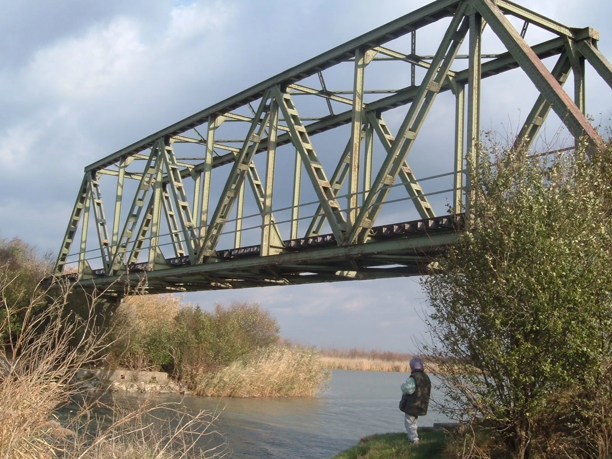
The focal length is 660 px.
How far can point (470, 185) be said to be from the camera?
409 inches

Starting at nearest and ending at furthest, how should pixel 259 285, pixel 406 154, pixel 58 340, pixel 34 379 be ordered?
pixel 34 379
pixel 58 340
pixel 406 154
pixel 259 285

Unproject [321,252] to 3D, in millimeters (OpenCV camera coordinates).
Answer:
(369, 539, 15658)

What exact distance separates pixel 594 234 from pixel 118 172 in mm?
25679

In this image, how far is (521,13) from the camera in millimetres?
13404

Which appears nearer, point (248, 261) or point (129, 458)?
point (129, 458)

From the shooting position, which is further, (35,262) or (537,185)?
(35,262)

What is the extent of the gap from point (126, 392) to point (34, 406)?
2396cm

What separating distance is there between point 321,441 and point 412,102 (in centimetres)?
1138

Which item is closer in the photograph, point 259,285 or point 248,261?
point 248,261

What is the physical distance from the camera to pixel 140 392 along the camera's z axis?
102 ft

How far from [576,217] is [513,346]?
6.50ft

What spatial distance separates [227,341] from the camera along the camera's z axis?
113 ft

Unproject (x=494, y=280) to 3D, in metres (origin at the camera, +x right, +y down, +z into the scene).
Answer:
(2.65, 0.72, 9.30)

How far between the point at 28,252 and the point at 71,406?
97.0 ft

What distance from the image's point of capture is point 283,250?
1810 cm

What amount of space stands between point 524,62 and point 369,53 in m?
4.75

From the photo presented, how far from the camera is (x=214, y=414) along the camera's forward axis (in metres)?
22.9

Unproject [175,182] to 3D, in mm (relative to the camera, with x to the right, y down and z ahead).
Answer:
(-4540, -1647, 23216)

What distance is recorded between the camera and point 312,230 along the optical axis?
2050 centimetres

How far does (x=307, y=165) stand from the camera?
1652 centimetres

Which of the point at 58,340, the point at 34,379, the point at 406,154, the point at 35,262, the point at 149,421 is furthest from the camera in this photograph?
the point at 35,262

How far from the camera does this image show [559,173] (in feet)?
31.2
